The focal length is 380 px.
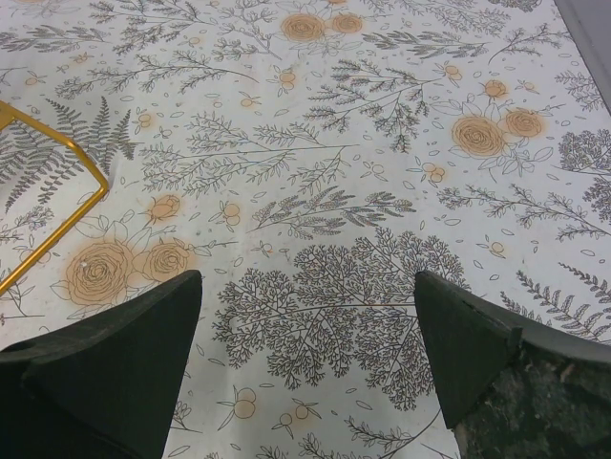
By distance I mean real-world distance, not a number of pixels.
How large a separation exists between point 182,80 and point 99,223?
136mm

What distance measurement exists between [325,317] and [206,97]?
0.197 meters

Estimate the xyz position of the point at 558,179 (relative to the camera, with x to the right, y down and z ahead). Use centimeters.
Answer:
(17.9, -3.9, 26.6)

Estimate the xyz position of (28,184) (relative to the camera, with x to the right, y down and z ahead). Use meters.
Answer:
(-0.195, -0.035, 0.257)

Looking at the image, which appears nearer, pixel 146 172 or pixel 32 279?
pixel 32 279

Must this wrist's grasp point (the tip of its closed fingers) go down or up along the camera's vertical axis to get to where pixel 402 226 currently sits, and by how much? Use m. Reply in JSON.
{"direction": "up", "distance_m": 0.024}

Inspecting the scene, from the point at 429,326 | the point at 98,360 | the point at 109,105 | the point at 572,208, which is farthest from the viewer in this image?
the point at 109,105

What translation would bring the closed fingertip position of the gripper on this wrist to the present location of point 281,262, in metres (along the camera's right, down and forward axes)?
(-0.017, -0.001, 0.085)

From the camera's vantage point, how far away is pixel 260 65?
0.312 metres

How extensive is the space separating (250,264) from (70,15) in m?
0.303

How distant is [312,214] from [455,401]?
0.523 ft

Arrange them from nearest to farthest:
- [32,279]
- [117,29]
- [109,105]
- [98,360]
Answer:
[98,360] < [32,279] < [109,105] < [117,29]

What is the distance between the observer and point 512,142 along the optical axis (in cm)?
28.0

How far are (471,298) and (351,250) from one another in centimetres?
13.0

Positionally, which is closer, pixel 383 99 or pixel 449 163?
pixel 449 163

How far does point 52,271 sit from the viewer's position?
229 millimetres

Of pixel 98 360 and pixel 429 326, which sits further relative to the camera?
pixel 429 326

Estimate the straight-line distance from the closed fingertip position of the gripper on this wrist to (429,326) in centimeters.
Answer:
4.9

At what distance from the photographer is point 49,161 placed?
26.5 cm

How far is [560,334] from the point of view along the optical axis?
3.37 inches

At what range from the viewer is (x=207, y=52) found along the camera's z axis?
319mm

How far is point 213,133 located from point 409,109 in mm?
153

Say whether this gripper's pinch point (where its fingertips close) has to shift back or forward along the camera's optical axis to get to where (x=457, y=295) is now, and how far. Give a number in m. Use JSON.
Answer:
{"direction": "back", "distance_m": 0.036}

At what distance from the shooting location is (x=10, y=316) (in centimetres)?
21.6

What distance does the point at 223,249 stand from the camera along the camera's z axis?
23.7 cm

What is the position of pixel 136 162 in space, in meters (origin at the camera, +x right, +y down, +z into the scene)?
(-0.124, -0.051, 0.266)

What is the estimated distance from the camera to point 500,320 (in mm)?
92
